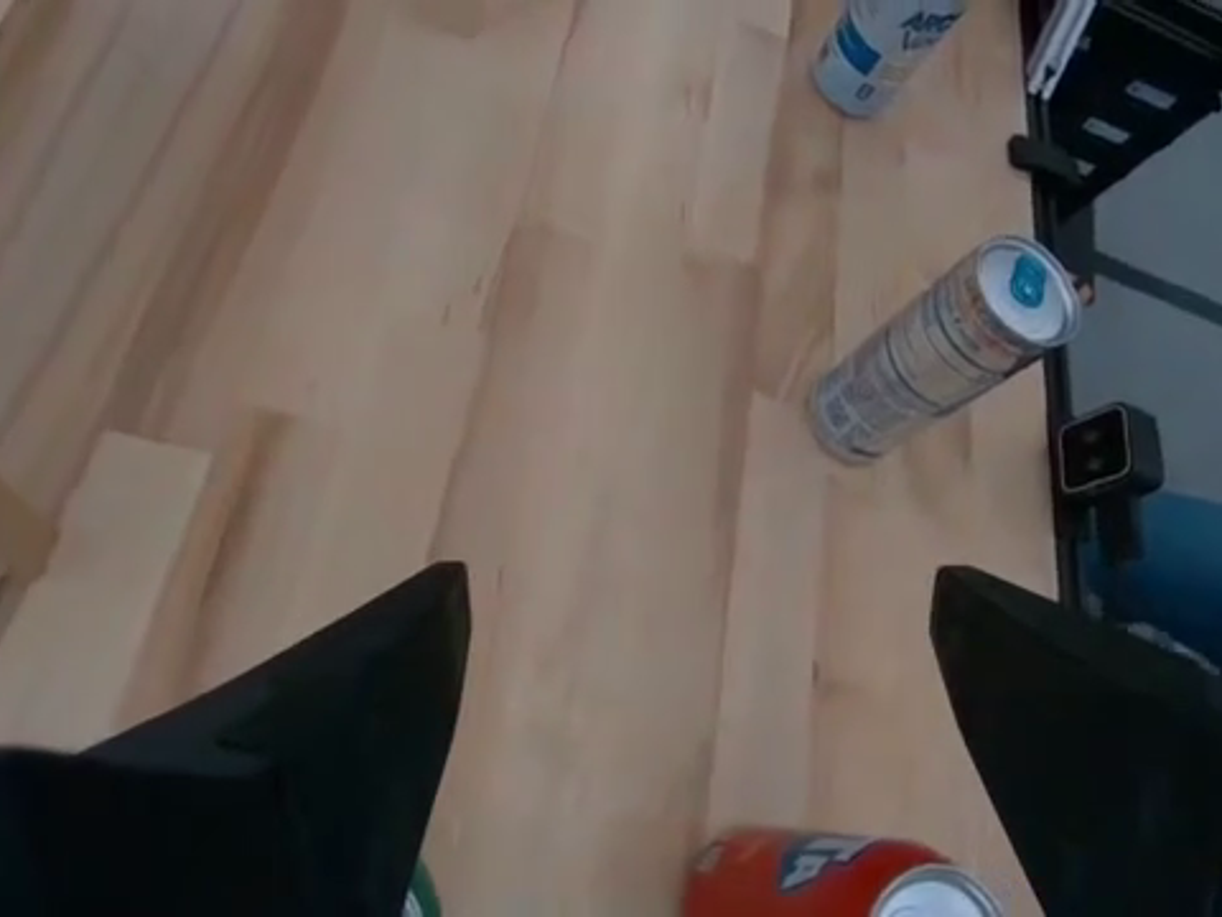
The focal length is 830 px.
For the blue-and-silver can seen at (991, 317) to have a smaller x coordinate than the red can seen at (772, 874), which way must the x-axis increase across the image: left or right?
left
If the photo were rotated 180 degrees, which side of the blue-and-silver can seen at (991, 317) would the red can seen at (772, 874) be on, right or left?
right
Starting a slow downward pan at the top of the picture, which would a viewer see before the other: the blue-and-silver can seen at (991, 317) or the red can seen at (772, 874)?
the blue-and-silver can
